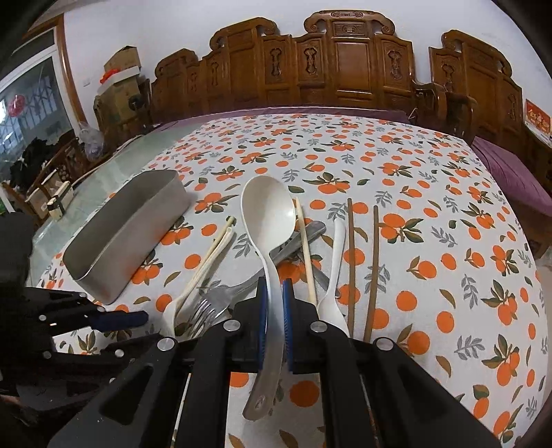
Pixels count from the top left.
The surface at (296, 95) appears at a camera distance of 107.0 cm.
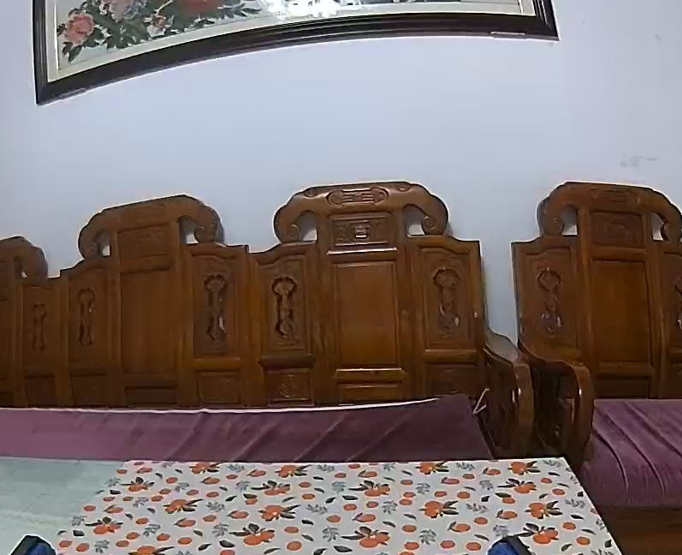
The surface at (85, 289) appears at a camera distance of 169.3 cm.
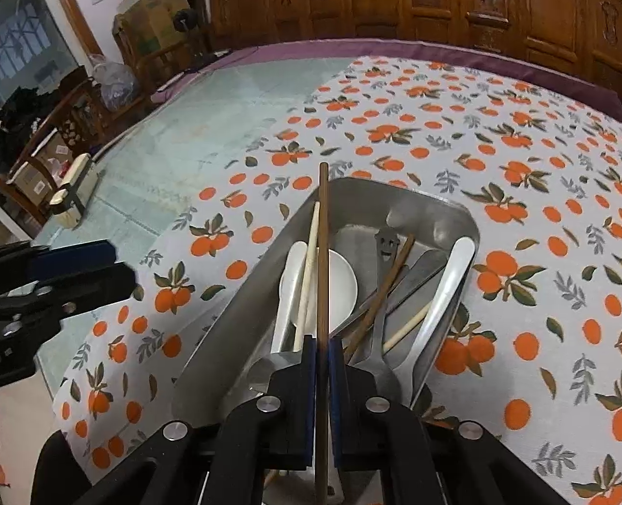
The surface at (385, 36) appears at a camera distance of 97.3 cm.
